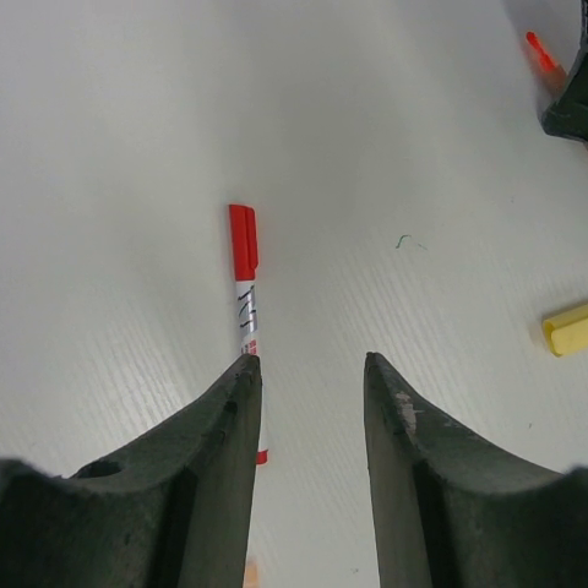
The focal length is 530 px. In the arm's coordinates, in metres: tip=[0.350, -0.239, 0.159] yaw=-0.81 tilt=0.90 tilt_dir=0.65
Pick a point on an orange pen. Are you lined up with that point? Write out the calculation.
Orange pen: pixel (549, 67)
Where the gripper would land if it went straight down: (278, 331)
Gap right in the picture: about 0.159 m
Gap up in the picture: about 0.154 m
Picture right, in the arm's axes = (cos(yaw), sin(yaw)) = (cos(-0.81), sin(-0.81)) = (0.689, -0.724)
Picture up, in the arm's axes = (-sin(yaw), cos(yaw)) = (0.724, 0.689)
Move = gap right * picture right + gap up * picture up = 0.159 * (0.689, -0.724) + 0.154 * (0.724, 0.689) = (0.221, -0.009) m
Goal = tip + move = (0.350, -0.239) + (0.221, -0.009) = (0.571, -0.248) m
Distance to move = sqrt(0.221^2 + (-0.009)^2) = 0.221 m
Lined up (within 0.02 m)? 0.221 >= 0.02, so no
